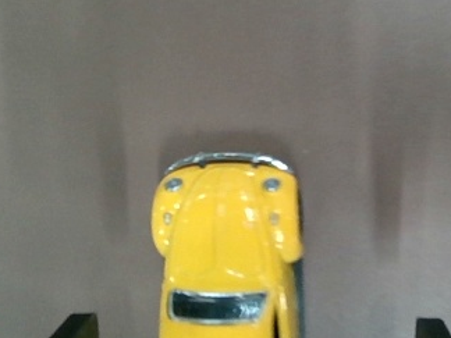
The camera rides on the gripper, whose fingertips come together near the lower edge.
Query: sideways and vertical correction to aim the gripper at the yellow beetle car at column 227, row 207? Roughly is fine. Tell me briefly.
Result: 0.01 m left and 0.04 m up, roughly.
